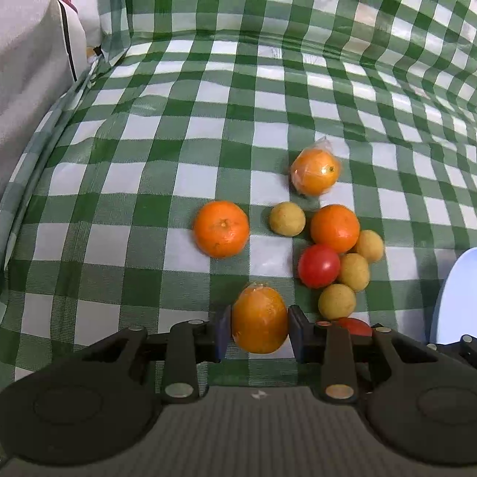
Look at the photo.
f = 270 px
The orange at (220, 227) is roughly 37 mm across.
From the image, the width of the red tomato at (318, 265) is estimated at 31 mm.
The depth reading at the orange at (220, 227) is 172 mm.
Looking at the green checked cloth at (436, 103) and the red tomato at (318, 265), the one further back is the green checked cloth.
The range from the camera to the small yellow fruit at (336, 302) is 179 mm.
